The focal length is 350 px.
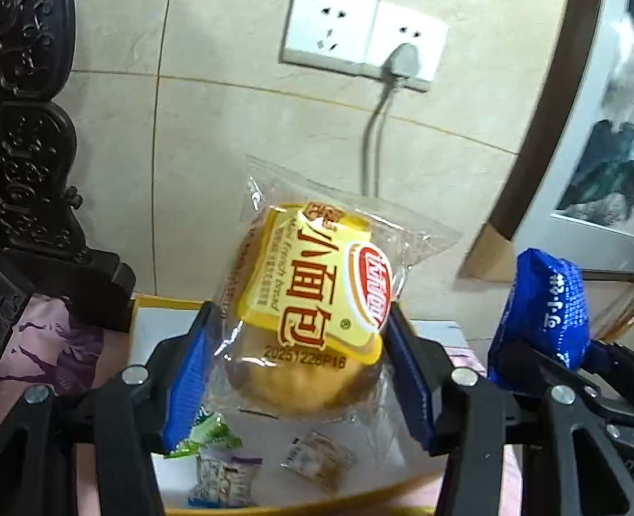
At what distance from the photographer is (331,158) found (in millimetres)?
401

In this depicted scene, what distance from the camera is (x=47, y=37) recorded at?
19.5cm

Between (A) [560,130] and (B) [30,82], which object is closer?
(B) [30,82]

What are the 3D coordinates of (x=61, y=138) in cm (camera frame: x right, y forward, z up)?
(-24.6, 25.9, 10.9)

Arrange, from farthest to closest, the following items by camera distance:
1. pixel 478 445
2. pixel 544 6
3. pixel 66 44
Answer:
pixel 544 6, pixel 66 44, pixel 478 445

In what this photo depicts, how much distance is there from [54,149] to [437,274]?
0.550 metres

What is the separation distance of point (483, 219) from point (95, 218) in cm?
55.7

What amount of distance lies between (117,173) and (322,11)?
30.4 cm

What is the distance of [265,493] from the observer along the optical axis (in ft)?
1.040

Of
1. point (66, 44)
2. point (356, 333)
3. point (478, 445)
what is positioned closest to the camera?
point (478, 445)

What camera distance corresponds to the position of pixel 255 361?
0.327 feet

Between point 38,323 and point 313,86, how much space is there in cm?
47.6

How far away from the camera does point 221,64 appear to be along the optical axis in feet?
1.037

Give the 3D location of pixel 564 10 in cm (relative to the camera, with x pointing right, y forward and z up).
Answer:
(34.2, 29.3, 31.2)

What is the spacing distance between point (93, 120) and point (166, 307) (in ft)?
0.768

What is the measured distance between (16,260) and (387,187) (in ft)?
1.630

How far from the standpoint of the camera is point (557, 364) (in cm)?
12.4

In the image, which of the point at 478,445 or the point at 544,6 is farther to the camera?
the point at 544,6

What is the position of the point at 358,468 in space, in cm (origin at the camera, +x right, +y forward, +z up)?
(5.3, 36.9, -25.4)

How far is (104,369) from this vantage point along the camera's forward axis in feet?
1.238

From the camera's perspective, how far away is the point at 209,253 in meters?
0.468

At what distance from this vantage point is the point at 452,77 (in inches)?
13.83

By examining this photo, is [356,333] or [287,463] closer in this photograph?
[356,333]
